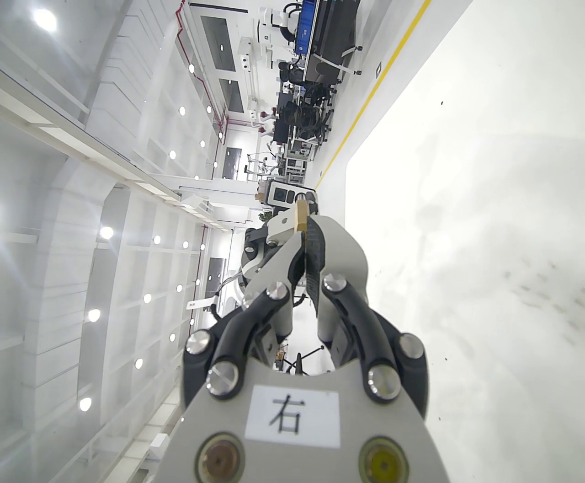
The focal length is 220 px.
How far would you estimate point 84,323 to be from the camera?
2.85 m

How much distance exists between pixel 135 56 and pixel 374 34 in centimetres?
345.1

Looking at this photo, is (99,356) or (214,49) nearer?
(99,356)

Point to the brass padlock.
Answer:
[301, 215]

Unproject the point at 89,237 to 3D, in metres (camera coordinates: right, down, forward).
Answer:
(-2.820, 0.089, 2.795)

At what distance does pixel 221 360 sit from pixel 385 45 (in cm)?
284.8

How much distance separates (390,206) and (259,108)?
6369 millimetres

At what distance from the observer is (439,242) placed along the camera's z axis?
288 mm

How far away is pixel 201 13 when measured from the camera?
3.89 m

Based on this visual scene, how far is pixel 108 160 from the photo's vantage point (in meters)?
2.63

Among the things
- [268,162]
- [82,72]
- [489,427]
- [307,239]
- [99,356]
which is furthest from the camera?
[268,162]

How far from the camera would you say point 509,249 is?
19.6 centimetres

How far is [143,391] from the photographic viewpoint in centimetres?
396.6

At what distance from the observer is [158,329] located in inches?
175.00

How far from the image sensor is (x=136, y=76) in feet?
10.43

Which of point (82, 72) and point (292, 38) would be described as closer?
point (82, 72)

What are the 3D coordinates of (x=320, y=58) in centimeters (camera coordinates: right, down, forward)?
(31.3, -223.9, 276.0)

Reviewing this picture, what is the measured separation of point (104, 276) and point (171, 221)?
6.262 feet
